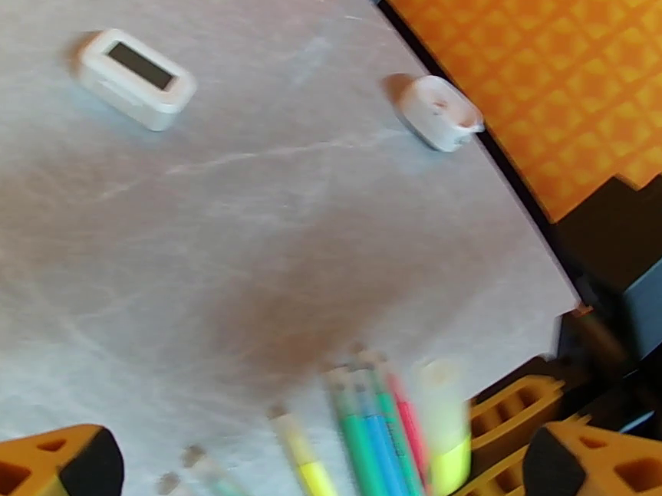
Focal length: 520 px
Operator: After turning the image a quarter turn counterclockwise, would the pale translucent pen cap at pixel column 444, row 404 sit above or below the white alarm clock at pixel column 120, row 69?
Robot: above
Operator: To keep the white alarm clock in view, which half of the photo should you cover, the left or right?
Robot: right
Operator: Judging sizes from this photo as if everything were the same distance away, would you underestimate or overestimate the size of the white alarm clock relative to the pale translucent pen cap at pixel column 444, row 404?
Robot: underestimate
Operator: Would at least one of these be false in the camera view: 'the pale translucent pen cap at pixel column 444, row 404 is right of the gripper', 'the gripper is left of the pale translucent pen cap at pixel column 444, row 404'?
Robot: no
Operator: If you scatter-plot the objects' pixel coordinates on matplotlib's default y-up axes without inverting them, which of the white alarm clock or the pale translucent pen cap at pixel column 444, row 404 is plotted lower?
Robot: the white alarm clock
